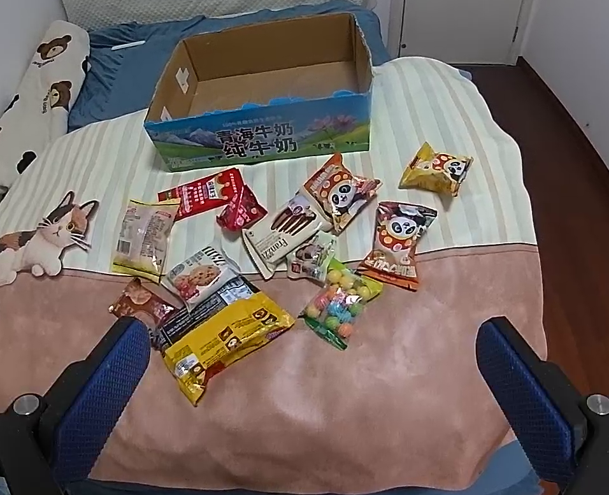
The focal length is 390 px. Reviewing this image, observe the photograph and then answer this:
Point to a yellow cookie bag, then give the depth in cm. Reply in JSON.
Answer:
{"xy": [227, 341], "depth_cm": 45.8}

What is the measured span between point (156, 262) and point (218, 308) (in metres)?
0.121

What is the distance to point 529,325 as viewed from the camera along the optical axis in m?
0.466

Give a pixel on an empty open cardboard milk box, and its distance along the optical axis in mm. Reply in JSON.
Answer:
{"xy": [265, 141], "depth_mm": 561}

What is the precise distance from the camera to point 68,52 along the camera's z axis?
52.06 inches

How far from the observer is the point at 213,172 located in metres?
0.600

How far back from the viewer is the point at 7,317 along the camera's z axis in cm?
50.4

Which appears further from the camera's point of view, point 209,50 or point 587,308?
point 587,308

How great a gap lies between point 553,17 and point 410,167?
1755mm

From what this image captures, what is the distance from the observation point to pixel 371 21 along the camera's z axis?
4.867 ft

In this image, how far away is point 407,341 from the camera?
0.457 metres

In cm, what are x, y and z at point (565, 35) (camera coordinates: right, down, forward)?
(128.7, -99.8, 142.4)

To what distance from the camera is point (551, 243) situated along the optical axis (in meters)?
1.284

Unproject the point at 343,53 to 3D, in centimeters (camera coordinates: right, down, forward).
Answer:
(7.3, -36.5, 68.4)

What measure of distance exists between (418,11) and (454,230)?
169.5 centimetres

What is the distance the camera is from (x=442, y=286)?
1.576 feet

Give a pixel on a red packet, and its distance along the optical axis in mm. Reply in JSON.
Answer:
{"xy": [207, 195], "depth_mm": 579}

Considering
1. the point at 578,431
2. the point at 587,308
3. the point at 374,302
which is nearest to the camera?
the point at 578,431

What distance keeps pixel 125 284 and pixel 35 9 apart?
1.649 m

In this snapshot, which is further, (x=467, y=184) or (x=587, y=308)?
(x=587, y=308)
